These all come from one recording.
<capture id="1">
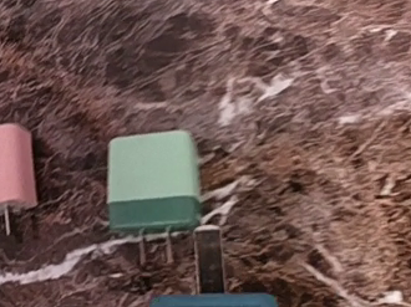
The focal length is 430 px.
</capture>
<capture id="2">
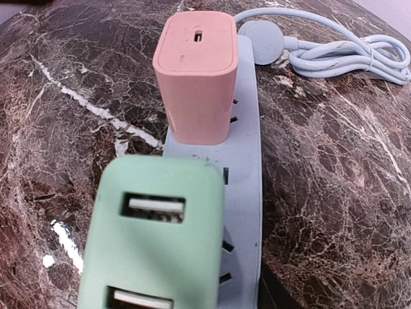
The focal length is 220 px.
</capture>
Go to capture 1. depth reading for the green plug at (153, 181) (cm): 19
